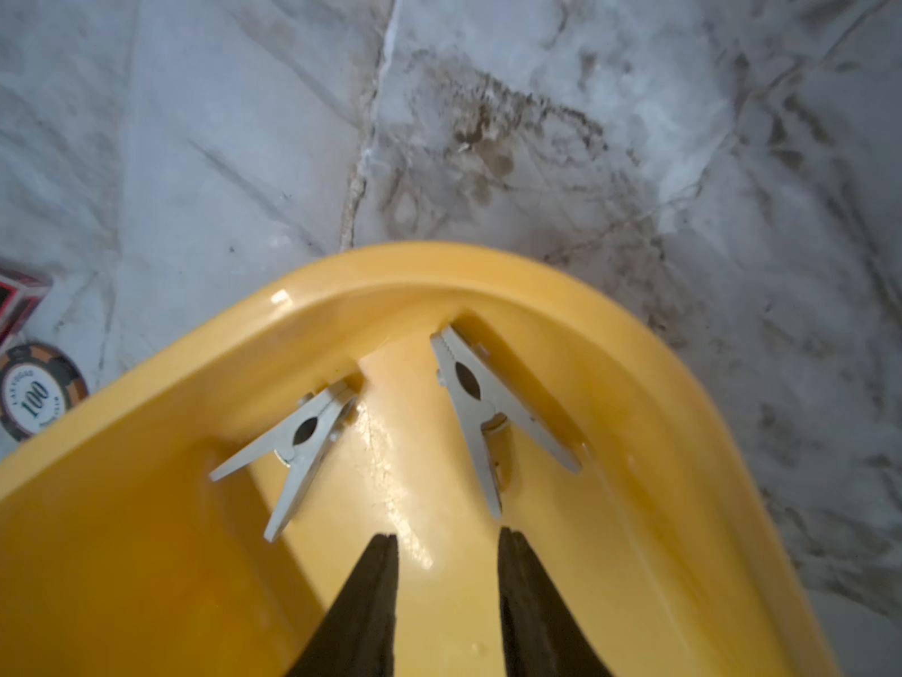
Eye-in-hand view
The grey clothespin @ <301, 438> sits 5.7 cm from the gripper's fingertips.
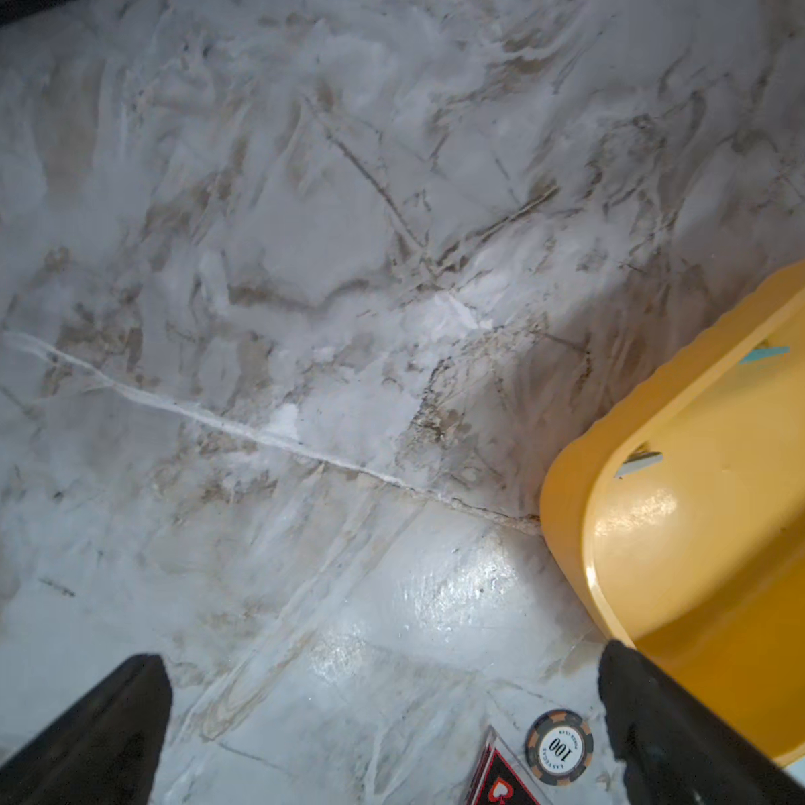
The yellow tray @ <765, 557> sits 28.5 cm from the gripper's fingertips.
